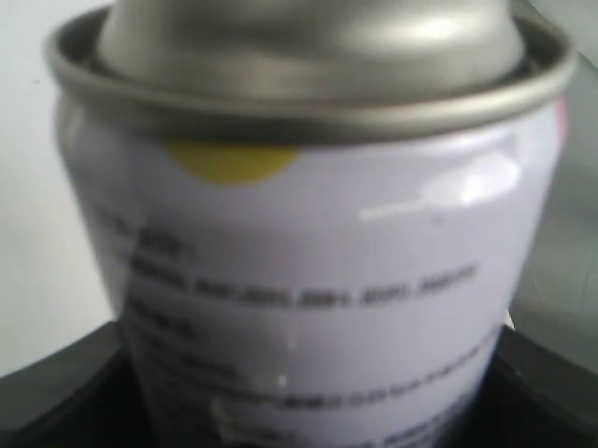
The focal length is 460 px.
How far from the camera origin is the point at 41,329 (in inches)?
8.02

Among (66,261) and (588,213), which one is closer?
(66,261)

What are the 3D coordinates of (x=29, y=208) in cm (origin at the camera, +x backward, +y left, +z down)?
(-20.9, 12.1, 0.1)

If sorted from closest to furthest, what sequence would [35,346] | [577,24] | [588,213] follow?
[35,346] < [577,24] < [588,213]

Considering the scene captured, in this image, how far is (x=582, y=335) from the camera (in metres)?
0.783

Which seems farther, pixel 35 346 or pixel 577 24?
pixel 577 24

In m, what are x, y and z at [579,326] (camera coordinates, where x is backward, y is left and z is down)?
(-0.778, -0.471, 0.202)

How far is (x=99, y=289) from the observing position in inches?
8.80

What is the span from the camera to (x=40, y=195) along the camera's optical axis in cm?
21.4

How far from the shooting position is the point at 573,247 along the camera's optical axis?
724 millimetres

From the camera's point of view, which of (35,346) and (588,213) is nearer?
(35,346)

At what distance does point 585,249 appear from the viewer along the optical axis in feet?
2.345

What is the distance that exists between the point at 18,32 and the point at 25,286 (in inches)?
4.69

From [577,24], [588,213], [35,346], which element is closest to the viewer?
[35,346]

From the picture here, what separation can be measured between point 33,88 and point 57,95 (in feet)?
0.035

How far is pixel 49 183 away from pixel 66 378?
167mm

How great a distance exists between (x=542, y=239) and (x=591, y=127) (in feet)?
0.651

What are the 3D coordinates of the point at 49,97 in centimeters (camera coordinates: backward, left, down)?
(-22.4, 12.0, -5.2)

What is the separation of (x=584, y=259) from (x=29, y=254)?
30.24 inches

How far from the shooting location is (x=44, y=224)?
0.213 meters

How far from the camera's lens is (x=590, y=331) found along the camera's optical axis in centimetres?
77.3

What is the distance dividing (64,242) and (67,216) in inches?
0.50

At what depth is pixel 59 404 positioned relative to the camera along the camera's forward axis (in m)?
0.069
